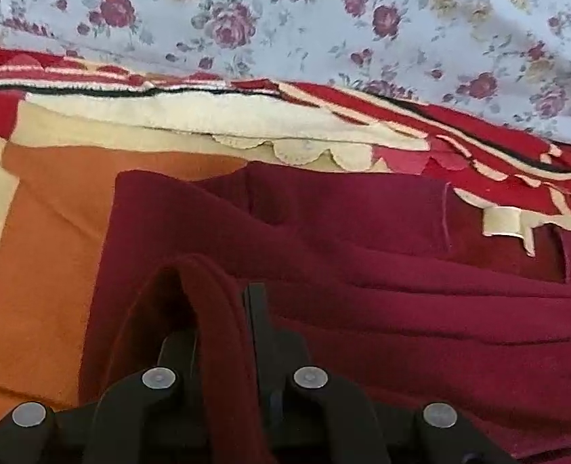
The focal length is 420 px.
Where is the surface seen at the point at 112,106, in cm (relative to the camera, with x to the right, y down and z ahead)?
(-10.7, -7.8, 23.5)

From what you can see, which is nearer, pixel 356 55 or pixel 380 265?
pixel 380 265

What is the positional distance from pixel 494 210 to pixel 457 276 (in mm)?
78

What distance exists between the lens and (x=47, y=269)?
0.169 m

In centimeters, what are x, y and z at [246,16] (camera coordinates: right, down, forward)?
(-2.2, -13.5, 23.7)

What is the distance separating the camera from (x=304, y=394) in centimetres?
7.9

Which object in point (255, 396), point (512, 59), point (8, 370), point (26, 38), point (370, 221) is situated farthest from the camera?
point (512, 59)

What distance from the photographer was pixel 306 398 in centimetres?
7.9

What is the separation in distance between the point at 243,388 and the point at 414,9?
25.4 cm

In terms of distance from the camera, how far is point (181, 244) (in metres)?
0.148

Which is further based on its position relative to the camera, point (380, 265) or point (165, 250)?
point (380, 265)

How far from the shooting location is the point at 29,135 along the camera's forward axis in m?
0.212

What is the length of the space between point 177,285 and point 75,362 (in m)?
0.083

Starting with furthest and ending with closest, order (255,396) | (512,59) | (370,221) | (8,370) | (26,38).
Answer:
(512,59), (26,38), (370,221), (8,370), (255,396)

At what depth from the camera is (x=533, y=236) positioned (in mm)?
238

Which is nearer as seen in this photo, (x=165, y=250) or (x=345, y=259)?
(x=165, y=250)

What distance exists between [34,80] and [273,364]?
0.255m

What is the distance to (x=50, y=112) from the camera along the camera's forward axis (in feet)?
0.732

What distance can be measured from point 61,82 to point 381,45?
0.217m

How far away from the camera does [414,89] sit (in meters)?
0.276

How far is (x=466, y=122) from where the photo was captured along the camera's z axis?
0.938ft

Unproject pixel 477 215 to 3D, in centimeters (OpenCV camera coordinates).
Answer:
(11.6, -0.8, 23.3)

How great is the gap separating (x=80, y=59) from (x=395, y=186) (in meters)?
0.225
